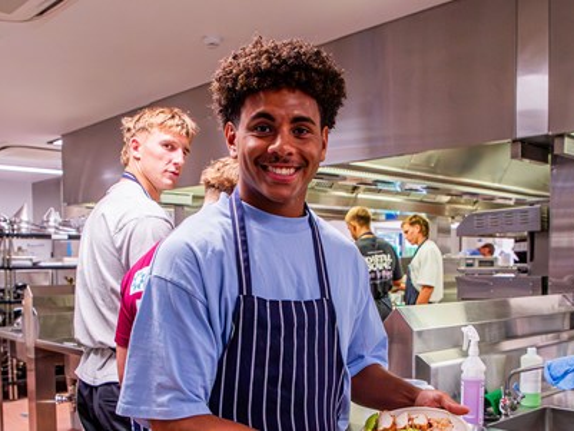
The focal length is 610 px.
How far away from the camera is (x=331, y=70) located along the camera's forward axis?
3.61ft

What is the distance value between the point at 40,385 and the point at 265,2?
251 centimetres

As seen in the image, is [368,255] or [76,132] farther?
[76,132]

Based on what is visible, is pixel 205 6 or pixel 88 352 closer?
pixel 88 352

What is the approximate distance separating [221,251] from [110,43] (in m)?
3.15

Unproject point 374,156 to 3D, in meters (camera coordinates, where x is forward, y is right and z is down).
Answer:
(3.50, 0.50, -0.34)

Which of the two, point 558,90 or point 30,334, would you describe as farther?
point 30,334

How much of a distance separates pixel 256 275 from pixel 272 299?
5 cm

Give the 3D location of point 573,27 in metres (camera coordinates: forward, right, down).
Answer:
(2.68, 1.25, -0.82)

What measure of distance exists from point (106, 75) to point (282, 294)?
12.5ft

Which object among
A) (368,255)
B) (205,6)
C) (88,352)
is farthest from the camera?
(368,255)

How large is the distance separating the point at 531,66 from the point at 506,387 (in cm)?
154

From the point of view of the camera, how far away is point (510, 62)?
2870mm

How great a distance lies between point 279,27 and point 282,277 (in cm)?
278

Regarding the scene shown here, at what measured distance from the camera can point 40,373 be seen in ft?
11.7

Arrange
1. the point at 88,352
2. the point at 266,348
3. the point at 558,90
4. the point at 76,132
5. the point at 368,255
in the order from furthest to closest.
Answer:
the point at 76,132 → the point at 368,255 → the point at 558,90 → the point at 88,352 → the point at 266,348

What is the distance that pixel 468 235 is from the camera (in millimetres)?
3052

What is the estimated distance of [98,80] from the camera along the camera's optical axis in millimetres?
4553

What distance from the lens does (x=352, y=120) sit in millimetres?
3633

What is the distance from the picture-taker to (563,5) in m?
2.71

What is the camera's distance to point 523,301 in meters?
2.51

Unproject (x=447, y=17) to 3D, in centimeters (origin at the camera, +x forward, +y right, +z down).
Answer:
(313, 82, -101)

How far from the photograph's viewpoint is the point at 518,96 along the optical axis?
2835 mm
